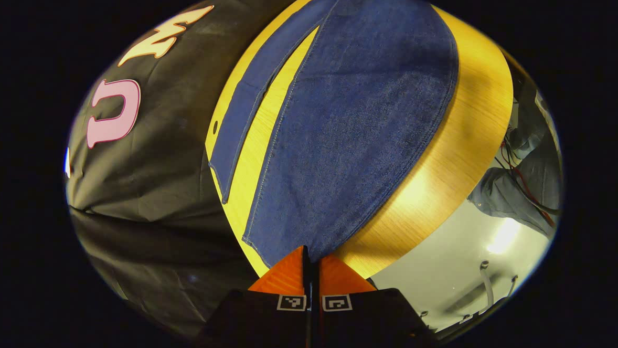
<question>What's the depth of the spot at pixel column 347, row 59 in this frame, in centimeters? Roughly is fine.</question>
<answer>15 cm.</answer>
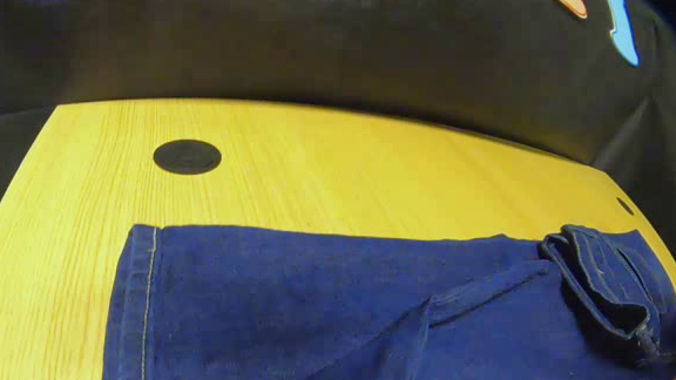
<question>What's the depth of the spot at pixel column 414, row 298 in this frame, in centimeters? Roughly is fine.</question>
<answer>23 cm.</answer>
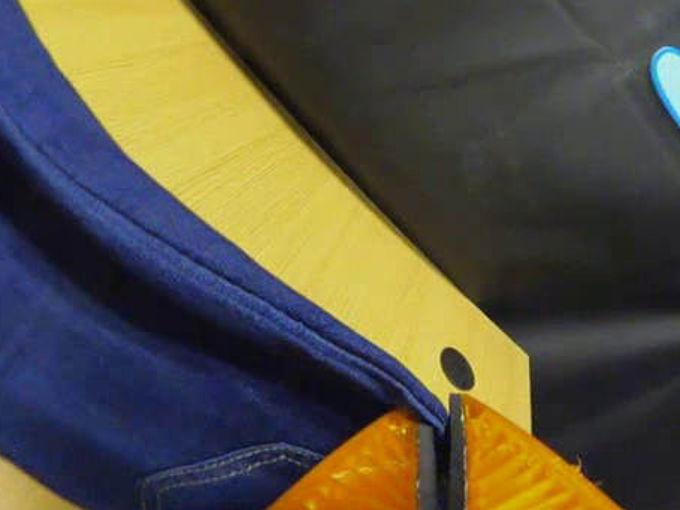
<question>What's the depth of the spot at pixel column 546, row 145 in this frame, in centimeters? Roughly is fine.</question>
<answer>46 cm.</answer>
